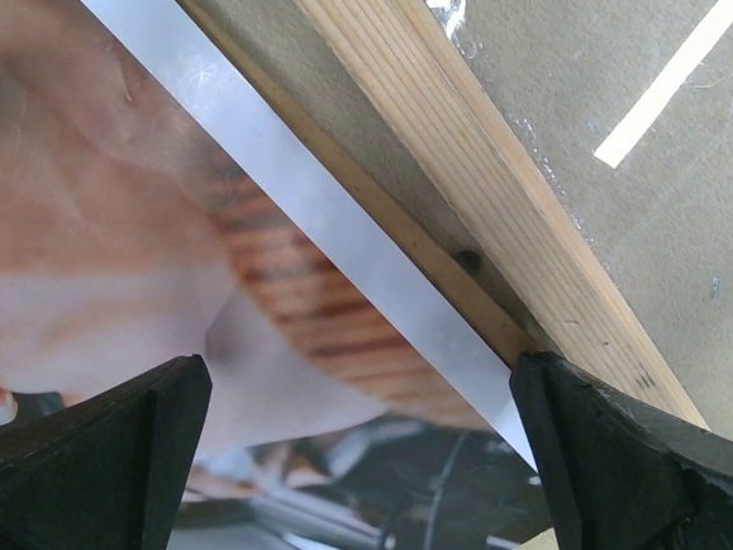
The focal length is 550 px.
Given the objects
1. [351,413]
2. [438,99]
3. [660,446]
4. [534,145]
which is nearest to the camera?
[660,446]

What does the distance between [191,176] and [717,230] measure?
133 mm

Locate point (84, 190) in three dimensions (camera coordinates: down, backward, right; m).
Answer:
(-0.021, -0.138, -0.070)

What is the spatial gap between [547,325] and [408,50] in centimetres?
7.1

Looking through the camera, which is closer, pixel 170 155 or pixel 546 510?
pixel 170 155

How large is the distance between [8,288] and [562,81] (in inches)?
6.04

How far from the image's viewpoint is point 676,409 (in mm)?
140

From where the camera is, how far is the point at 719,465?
0.233 ft

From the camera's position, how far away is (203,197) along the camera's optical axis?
0.446 ft

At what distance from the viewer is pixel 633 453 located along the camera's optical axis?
0.086m

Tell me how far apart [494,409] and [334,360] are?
49 mm

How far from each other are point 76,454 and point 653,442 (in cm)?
9.2

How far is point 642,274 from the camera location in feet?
0.465

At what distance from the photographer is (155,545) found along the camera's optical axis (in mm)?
119

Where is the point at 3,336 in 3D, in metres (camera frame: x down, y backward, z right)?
(0.018, -0.159, -0.104)

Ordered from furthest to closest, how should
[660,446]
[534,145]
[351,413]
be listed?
1. [351,413]
2. [534,145]
3. [660,446]

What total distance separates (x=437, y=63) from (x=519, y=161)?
0.029m

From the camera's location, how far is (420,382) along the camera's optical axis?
156 millimetres

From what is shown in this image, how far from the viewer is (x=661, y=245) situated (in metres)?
0.138

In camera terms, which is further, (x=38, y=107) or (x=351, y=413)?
(x=351, y=413)

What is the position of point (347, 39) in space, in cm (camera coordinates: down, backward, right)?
(-4.6, -10.5, -0.4)

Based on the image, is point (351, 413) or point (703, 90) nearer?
point (703, 90)

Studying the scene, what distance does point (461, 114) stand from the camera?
4.29 inches
